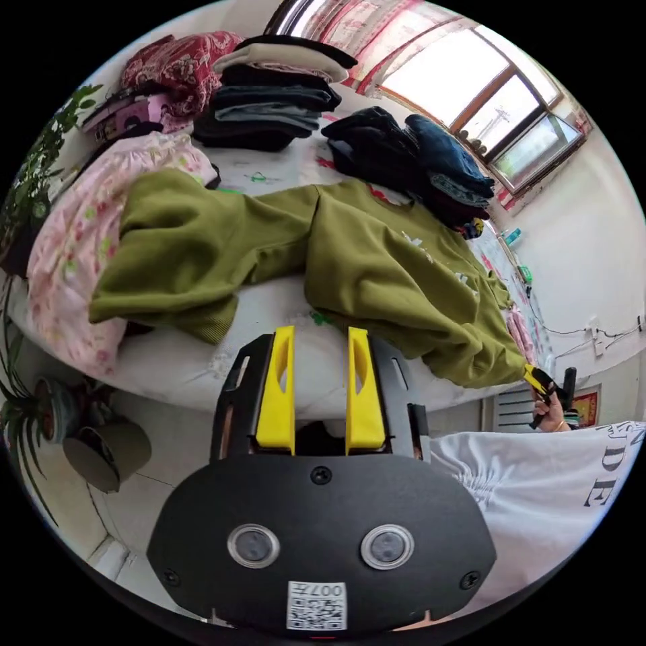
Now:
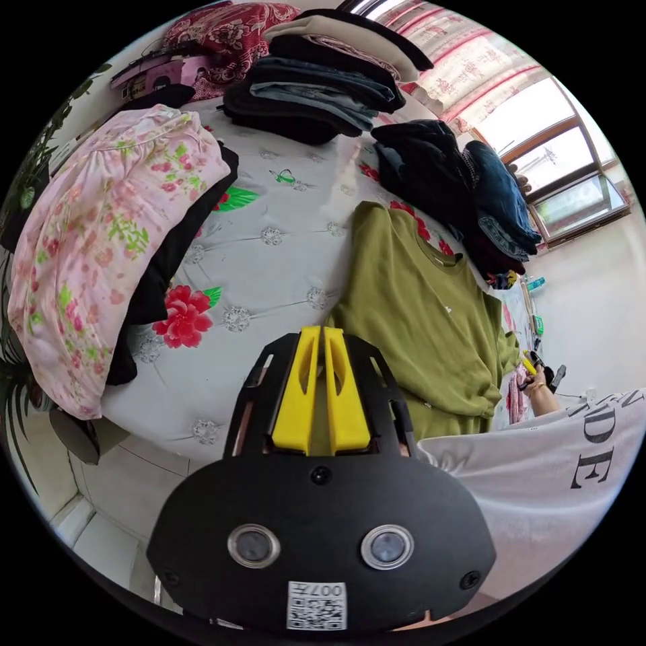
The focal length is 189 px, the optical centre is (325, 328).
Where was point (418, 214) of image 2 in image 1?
[376, 187]
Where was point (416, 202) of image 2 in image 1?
[372, 179]
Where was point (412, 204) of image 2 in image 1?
[369, 181]
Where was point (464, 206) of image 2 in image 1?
[415, 171]
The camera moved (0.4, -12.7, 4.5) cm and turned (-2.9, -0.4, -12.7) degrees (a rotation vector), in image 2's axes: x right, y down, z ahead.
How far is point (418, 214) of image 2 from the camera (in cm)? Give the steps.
Match in image 1: (376, 187)
Lens distortion: too large to triangulate
Estimated depth ~ 52.0 cm
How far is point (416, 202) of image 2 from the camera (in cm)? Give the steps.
Match in image 1: (372, 179)
Lens distortion: too large to triangulate
Estimated depth ~ 49.8 cm
